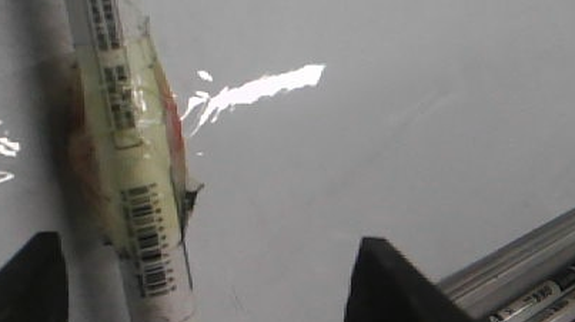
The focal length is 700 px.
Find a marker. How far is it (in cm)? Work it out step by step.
Location: (129, 103)
Opposite edges: (84, 115), (171, 99)
Apparent size = sqrt((171 - 84)^2 + (115 - 99)^2) = 88 px
Real size ≈ 1.8 cm
Distance = focal length * real size / apparent size = 700 * 1.8 / 88 = 14.3 cm
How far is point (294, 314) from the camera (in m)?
0.196
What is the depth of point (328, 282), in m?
0.204
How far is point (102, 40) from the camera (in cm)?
13.1
